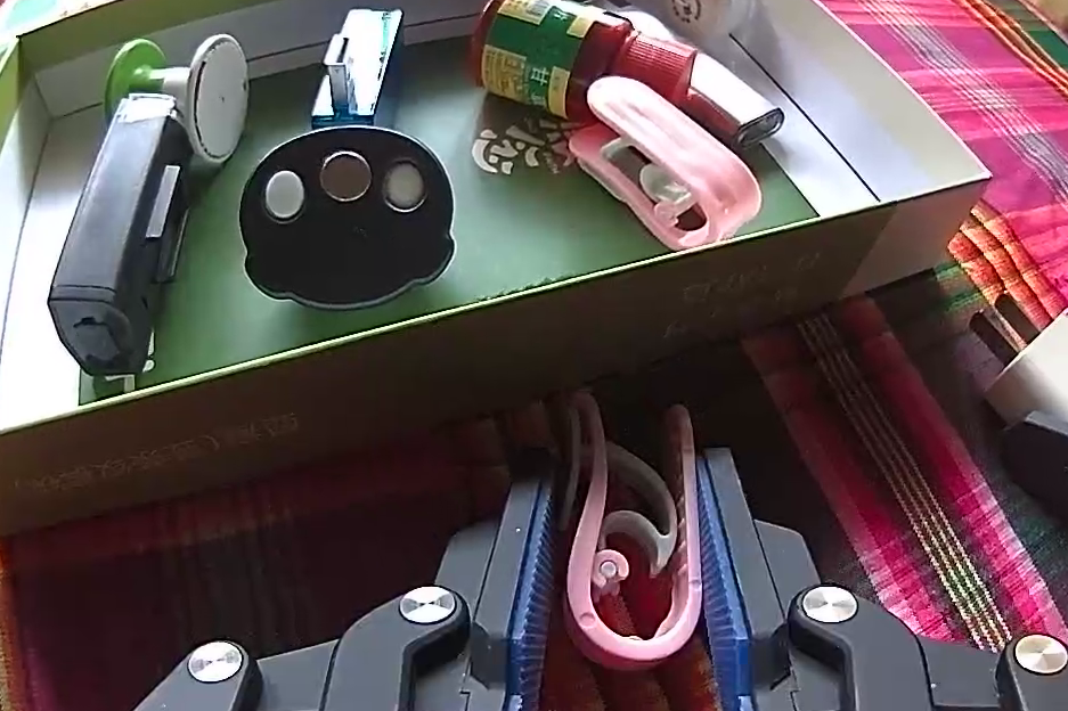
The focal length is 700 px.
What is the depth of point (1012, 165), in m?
0.222
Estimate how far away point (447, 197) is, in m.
0.150
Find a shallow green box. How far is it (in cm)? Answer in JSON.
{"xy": [553, 294], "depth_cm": 11.4}
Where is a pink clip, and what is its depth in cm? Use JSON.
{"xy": [686, 187], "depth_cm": 15.5}
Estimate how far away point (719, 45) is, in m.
0.234
